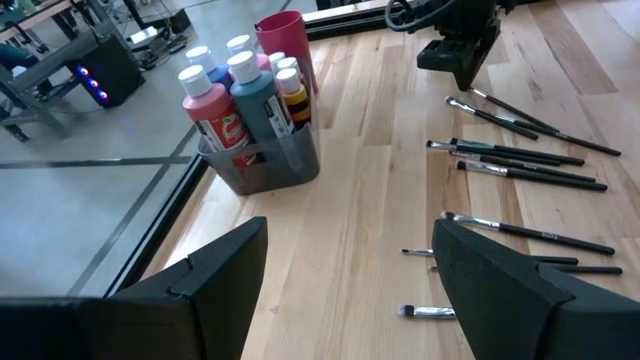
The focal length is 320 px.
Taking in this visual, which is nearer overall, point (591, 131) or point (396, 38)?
point (591, 131)

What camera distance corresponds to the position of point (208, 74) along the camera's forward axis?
37.2cm

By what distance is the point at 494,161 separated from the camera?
36.0 centimetres

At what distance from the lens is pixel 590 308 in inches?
2.16

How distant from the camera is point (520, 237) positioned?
0.293 metres

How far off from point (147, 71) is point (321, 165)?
3888 millimetres

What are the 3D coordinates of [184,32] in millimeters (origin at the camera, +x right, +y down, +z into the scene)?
(-1784, -1955, 4172)

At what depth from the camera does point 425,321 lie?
0.872 feet

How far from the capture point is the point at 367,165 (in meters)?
0.411

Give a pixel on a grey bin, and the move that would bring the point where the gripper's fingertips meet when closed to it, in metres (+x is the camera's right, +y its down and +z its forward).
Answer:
(262, 167), offset (-0.082, -0.038, 0.283)

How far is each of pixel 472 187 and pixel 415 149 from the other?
0.291 feet

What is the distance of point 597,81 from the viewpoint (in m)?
0.407

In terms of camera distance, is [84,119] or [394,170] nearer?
[394,170]

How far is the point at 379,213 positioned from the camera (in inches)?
13.93

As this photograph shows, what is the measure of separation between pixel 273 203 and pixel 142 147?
2.390 m

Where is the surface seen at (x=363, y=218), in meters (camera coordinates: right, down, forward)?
(0.045, 0.039, 0.355)

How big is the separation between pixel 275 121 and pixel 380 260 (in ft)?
0.603

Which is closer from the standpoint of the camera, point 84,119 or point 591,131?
point 591,131
